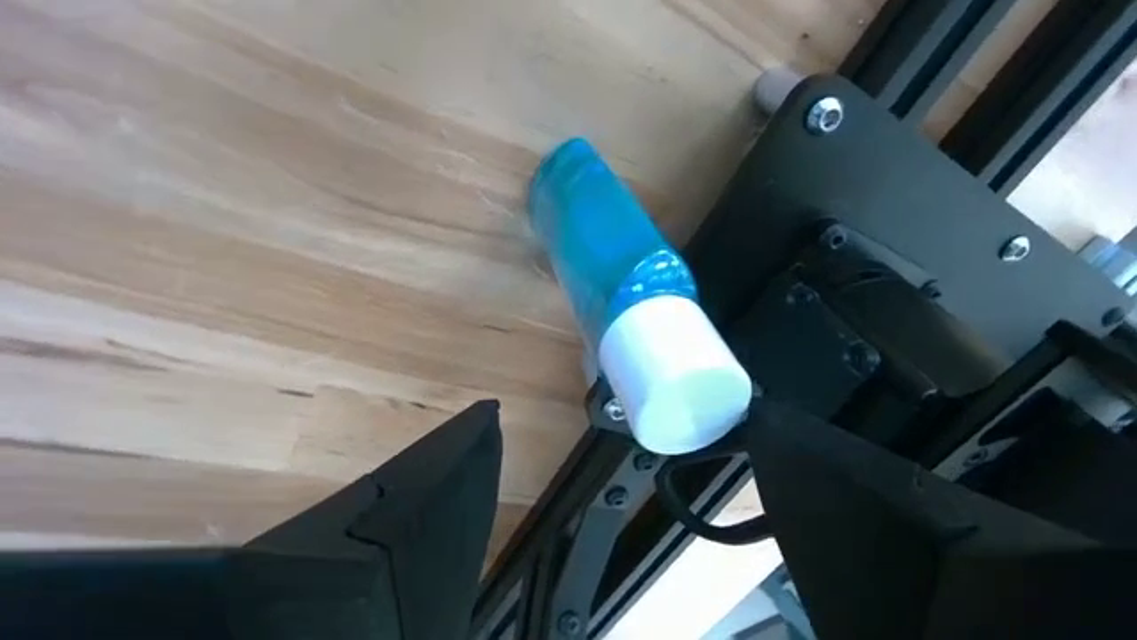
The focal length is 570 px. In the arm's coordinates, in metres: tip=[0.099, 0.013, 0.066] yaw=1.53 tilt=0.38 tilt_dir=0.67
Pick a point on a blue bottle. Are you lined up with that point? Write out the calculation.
Blue bottle: pixel (633, 338)
Where the gripper would land: (633, 414)
Gap right in the image ≈ 0.001 m
Gap up in the image ≈ 0.013 m
Image right, in the arm's axes = (cos(yaw), sin(yaw)) = (cos(1.53), sin(1.53)) = (0.041, 0.999)
Image up, in the arm's axes = (-sin(yaw), cos(yaw)) = (-0.999, 0.041)
Move = gap right · image right + gap up · image up = 0.001 · (0.041, 0.999) + 0.013 · (-0.999, 0.041) = (-0.013, 0.002) m
New position = tip + move = (0.099, 0.013) + (-0.013, 0.002) = (0.086, 0.015) m
Length of the move = √((-0.013)² + 0.002²) = 0.013 m
Lined up (within 0.02 m)? 0.013 < 0.02, so yes
